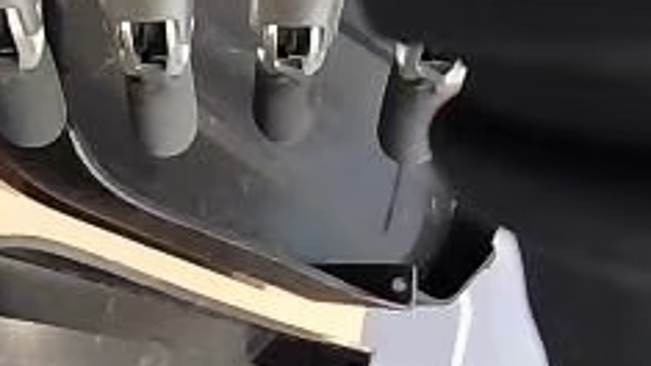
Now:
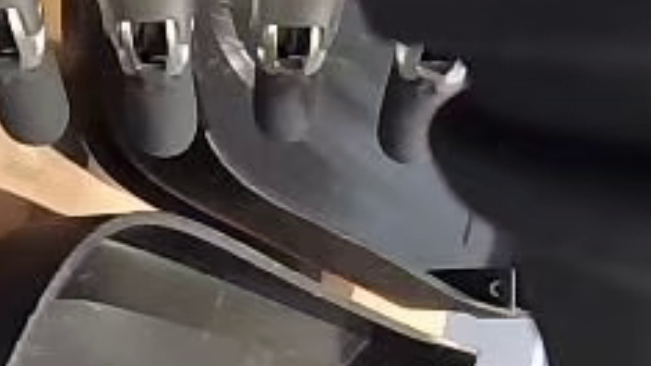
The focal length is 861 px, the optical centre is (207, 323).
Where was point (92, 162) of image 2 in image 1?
out of view
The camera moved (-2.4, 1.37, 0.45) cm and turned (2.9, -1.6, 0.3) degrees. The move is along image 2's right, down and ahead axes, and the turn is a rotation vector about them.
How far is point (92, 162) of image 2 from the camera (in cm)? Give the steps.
In image 1: out of view, so can't triangulate
Depth by eye ≈ 22.7 cm
